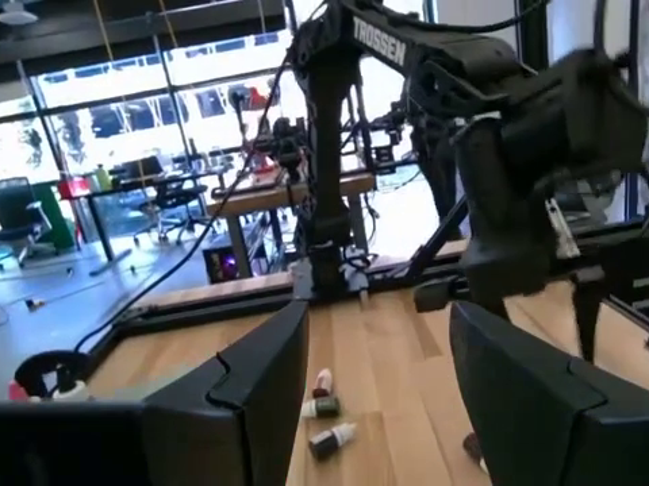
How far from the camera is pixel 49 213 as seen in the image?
4.357 m

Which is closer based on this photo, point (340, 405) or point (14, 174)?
point (340, 405)

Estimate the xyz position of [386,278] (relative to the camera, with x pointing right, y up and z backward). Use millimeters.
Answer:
(104, -60, -731)

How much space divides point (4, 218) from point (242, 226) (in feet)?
11.871

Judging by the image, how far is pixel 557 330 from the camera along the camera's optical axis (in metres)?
0.525

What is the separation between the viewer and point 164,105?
402.4cm

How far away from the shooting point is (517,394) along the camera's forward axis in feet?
0.238

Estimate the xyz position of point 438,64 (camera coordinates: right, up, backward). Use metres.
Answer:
(0.089, 0.139, -0.336)

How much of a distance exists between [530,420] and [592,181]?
251 millimetres

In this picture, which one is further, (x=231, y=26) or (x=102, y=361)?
(x=231, y=26)

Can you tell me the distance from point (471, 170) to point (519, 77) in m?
0.088

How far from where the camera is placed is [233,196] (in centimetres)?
197.8

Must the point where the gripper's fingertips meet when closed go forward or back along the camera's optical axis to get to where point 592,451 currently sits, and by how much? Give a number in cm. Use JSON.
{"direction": "back", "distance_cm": 5.5}

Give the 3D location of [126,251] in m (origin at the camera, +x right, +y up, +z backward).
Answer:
(-1.910, -0.085, -4.300)

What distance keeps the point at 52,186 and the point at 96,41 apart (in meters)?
1.429

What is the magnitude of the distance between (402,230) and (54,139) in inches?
131.31

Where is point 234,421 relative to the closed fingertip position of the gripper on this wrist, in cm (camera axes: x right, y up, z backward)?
(-2.6, -0.3, 5.3)

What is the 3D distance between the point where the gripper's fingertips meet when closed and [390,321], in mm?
534

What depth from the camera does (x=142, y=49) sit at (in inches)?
156.89

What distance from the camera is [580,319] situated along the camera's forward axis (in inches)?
12.49

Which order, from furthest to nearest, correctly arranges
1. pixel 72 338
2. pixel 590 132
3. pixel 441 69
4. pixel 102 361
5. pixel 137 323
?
pixel 72 338 → pixel 137 323 → pixel 102 361 → pixel 441 69 → pixel 590 132

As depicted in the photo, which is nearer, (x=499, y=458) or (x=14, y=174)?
(x=499, y=458)

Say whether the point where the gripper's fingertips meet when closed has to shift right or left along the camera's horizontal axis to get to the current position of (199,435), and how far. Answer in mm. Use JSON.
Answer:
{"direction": "left", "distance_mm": 27}

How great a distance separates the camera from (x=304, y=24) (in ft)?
1.728

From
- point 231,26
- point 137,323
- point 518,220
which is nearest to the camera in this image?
point 518,220

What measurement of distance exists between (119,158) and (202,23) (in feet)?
4.678

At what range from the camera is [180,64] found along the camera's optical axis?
3.988m
